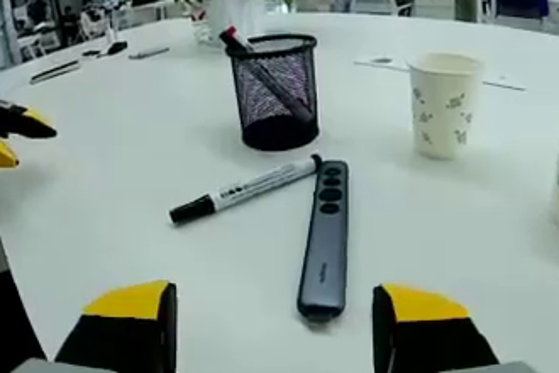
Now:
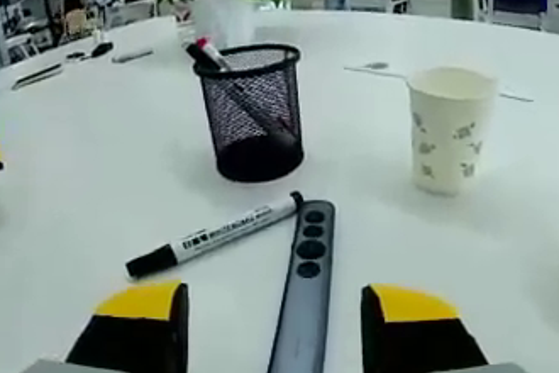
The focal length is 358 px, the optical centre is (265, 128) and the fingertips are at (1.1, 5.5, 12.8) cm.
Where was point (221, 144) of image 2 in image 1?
[246, 118]
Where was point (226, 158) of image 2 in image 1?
[251, 130]
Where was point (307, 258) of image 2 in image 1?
[327, 201]
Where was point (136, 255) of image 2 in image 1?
[178, 204]
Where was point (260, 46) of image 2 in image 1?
[279, 36]
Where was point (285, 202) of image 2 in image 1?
[306, 162]
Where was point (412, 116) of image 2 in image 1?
[412, 91]
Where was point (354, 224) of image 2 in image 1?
[366, 182]
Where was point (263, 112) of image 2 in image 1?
[284, 91]
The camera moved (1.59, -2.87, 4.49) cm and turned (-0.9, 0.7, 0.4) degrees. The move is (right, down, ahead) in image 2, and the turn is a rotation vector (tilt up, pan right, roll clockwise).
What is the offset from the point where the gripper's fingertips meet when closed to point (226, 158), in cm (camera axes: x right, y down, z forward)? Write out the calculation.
Same point in image 1: (251, 130)
Lens distortion: small
Without the rotation = (251, 130) rotated by (0.9, -0.7, -0.4) degrees = (247, 124)
Shift in y = 124 − 158 = -34 px
Pixels from centre = 124 − 128 = -4 px
Depth = (focal length × move down − pixels from centre × move ahead) / shift = (358 × (-2.87) − (-4) × 4.49) / (-34) = (-1027.46 − (-17.96)) / (-34) = -1009.5 / (-34) = 29.7 cm
Right of the camera = (x − centre x) × depth / focal length = (226 − 265) × 29.7 / 358 = -3.2 cm
Down from the camera = (y − centre y) × depth / focal length = (158 − 128) × 29.7 / 358 = 2.5 cm
Offset = (right, down, depth) − fingertips = (-3.2, 2.5, 29.7) − (1.1, 5.5, 12.8) = (-4.3, -3.0, 16.9) cm
Would closing now pinch that exact spot? no
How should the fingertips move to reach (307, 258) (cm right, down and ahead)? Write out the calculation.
Same point in image 1: (327, 201)
Lens distortion: too large to triangulate
Estimated depth ≈ 19.7 cm
Right of the camera ≈ 2.4 cm
Down from the camera ≈ 7.5 cm
Offset = (right, down, depth) − fingertips = (2.4, 7.5, 19.7) − (1.1, 5.5, 12.8) = (1.3, 2.0, 6.9) cm
Would closing now pinch that exact spot? no
